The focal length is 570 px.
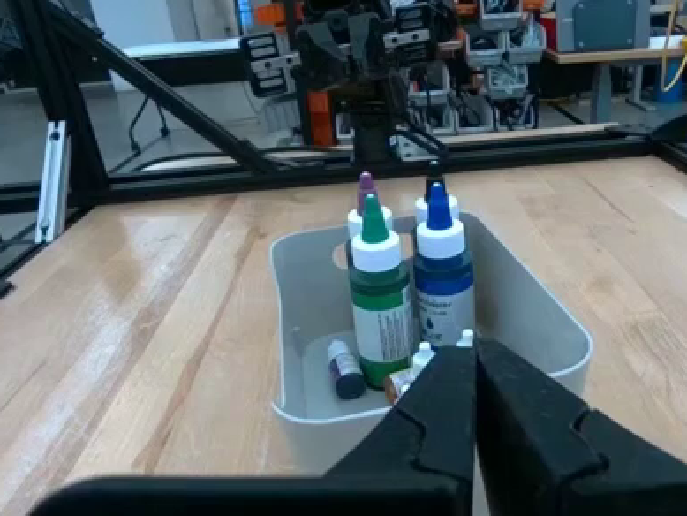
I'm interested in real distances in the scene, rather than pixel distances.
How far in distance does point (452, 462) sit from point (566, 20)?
2.364 meters

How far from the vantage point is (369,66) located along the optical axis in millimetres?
527

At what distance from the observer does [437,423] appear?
0.226ft

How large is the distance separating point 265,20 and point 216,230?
2087 millimetres

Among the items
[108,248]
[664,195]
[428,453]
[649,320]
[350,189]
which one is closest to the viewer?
[428,453]

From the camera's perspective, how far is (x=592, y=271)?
45.3cm

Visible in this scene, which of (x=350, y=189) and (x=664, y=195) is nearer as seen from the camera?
(x=664, y=195)

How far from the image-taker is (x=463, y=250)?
12.67 inches

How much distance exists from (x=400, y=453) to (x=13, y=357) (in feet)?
1.526

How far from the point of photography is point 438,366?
0.289 ft

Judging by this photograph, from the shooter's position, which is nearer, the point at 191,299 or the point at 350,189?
the point at 191,299

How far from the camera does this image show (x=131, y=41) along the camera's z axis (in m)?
4.710

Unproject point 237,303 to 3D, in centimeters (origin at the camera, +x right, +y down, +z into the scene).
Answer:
(-8.5, 3.7, 48.6)

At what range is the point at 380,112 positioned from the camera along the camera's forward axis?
0.707m

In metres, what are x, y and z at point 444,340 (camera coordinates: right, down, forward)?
(0.061, 0.049, 0.335)

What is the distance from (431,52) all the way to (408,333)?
0.328 m

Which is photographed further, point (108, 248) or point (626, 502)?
point (108, 248)

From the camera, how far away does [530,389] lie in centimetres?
7.7

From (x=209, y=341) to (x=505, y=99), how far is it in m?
2.010

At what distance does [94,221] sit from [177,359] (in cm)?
36.1

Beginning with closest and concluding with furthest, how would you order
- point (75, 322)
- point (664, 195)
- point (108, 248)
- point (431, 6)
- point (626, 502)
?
point (626, 502)
point (75, 322)
point (431, 6)
point (664, 195)
point (108, 248)

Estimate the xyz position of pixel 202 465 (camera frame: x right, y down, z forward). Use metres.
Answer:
(-0.076, 0.114, 0.323)

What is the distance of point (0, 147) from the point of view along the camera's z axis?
365.6cm
